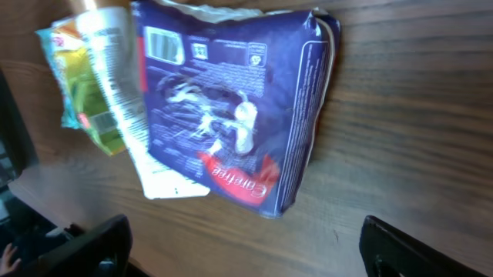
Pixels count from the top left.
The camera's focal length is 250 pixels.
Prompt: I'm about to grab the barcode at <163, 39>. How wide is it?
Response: I'd estimate 19 millimeters.

